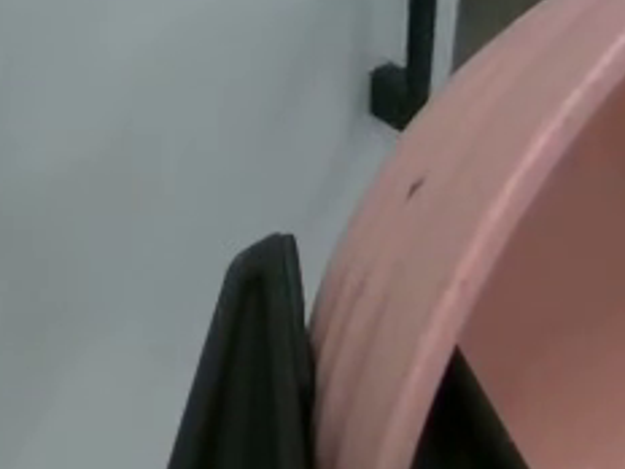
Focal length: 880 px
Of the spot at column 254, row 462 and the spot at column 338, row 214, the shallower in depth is the spot at column 254, row 462.
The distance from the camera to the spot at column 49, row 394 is 35 centimeters.
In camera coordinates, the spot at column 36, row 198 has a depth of 30 centimeters.
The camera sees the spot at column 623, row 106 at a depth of 14 centimeters.
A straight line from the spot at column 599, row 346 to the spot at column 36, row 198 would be 21 centimeters long.
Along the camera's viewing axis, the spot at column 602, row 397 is 16 centimeters out.
